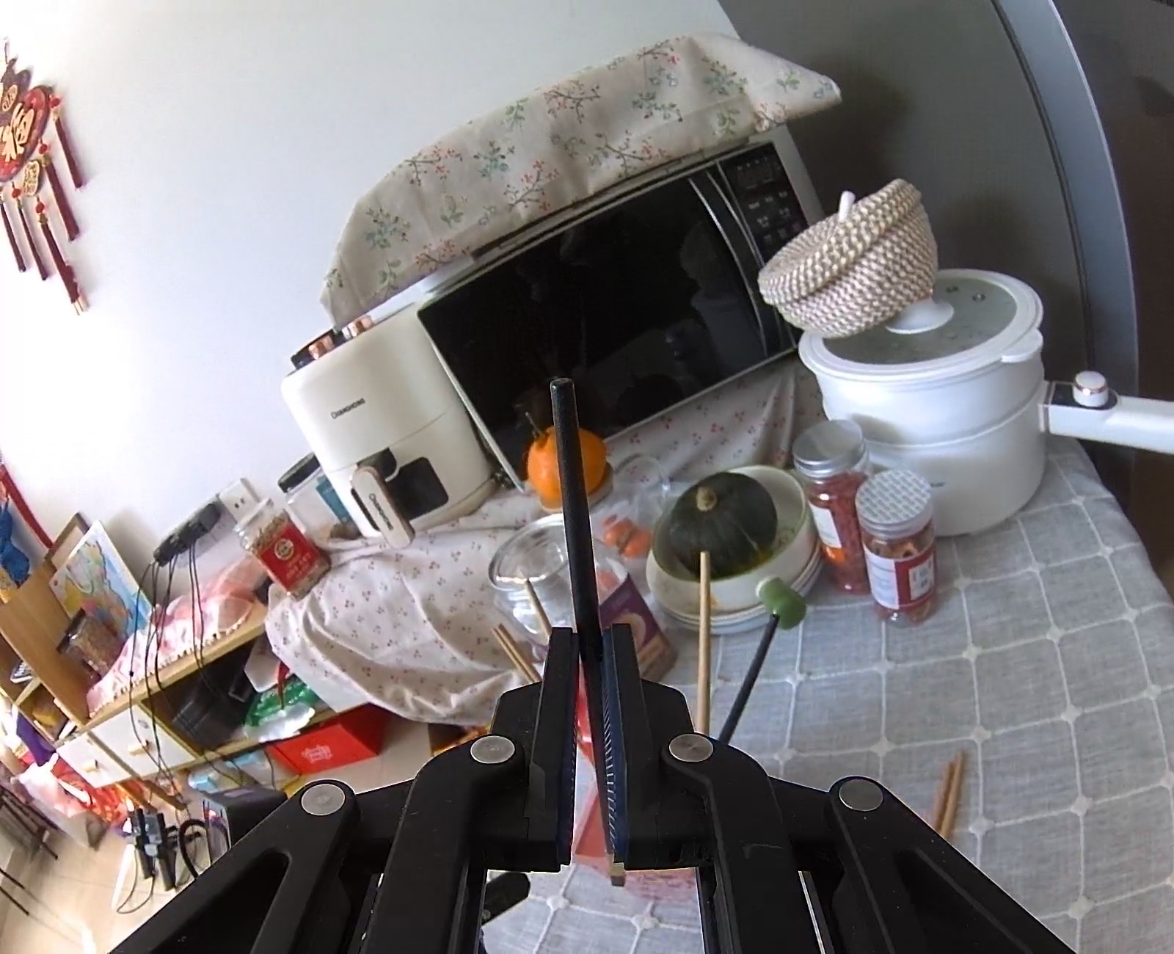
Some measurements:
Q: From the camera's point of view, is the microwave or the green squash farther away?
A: microwave
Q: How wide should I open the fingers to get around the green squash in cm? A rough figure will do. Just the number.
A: 10
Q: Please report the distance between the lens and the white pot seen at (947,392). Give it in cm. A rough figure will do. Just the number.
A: 33
